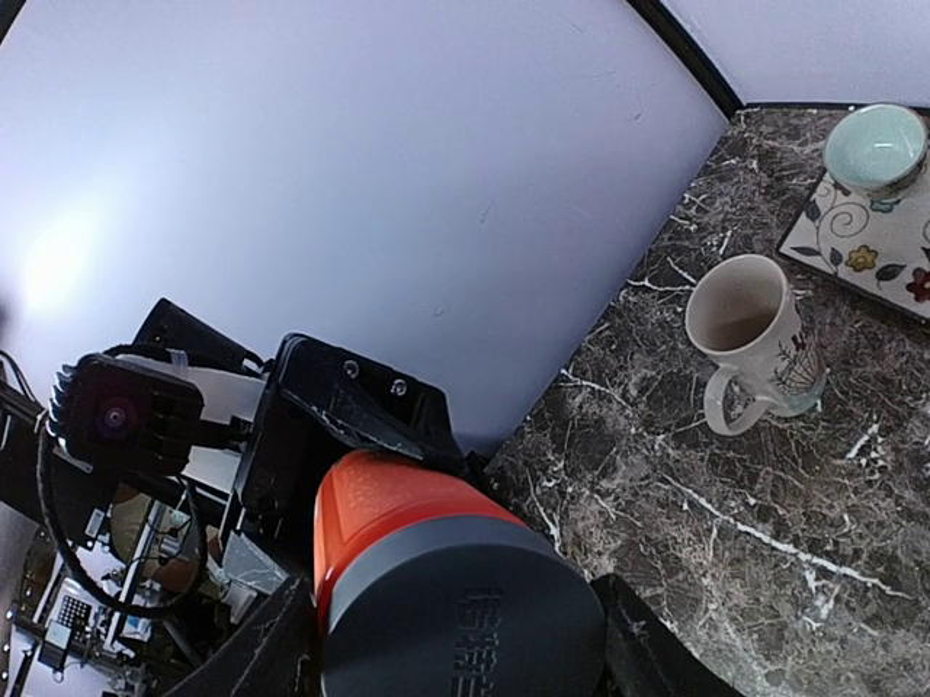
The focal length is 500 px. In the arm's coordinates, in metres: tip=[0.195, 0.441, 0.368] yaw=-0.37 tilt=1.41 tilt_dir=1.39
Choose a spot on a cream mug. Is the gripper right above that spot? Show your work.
Cream mug: at (744, 323)
Spot straight below the gripper: (825, 662)
Error right in the image ≈ 0.068 m, after correcting for the viewing angle (in raw pixels, the point is left of the landing spot)
Error up in the image ≈ 0.265 m
Image right, in the arm's axes = (cos(yaw), sin(yaw)) = (cos(-0.37), sin(-0.37)) = (0.932, -0.362)
Image up, in the arm's axes = (-sin(yaw), cos(yaw)) = (0.362, 0.932)
Move = error right · image right + error up · image up = 0.068 · (0.932, -0.362) + 0.265 · (0.362, 0.932) = (0.159, 0.222) m
Goal = tip + move = (0.195, 0.441) + (0.159, 0.222) = (0.354, 0.663) m
Distance to move = √(0.159² + 0.222²) = 0.273 m
Lined up (within 0.02 m)? 0.273 ≥ 0.02, so no
